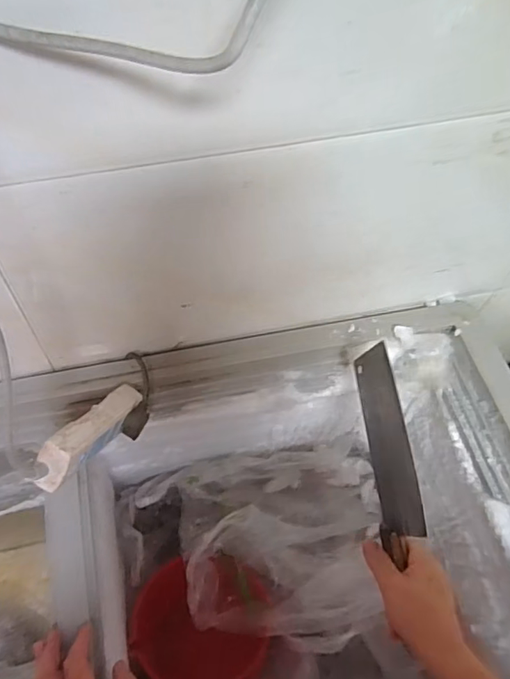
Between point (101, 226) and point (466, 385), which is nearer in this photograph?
point (101, 226)

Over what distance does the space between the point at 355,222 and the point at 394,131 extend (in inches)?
5.07

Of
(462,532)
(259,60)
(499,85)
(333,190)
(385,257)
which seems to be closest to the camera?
(259,60)

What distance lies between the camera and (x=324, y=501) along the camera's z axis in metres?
0.833

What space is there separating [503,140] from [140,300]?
0.387 meters

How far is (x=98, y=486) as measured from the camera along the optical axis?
2.321 ft

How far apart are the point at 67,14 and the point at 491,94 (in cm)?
34.1

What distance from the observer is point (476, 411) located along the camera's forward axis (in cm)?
69.1

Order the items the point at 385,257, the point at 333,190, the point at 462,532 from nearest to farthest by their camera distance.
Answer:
the point at 333,190, the point at 385,257, the point at 462,532

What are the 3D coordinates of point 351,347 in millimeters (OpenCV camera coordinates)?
(123, 11, 705)

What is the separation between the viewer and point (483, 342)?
2.317ft

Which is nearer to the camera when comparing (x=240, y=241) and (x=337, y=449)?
(x=240, y=241)

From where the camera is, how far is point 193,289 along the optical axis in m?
0.582

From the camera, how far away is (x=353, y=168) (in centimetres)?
50.2

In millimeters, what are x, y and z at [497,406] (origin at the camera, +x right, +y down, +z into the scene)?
(293, 82, 671)

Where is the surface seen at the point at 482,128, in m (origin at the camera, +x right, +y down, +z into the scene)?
(0.197, -0.185, 0.485)

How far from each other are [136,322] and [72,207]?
0.191 meters

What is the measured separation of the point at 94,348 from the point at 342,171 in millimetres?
351

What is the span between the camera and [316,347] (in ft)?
2.307

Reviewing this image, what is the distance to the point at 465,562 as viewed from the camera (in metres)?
0.740

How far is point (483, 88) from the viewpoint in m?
0.454

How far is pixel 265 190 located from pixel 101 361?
0.310 meters

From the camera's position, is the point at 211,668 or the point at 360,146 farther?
the point at 211,668
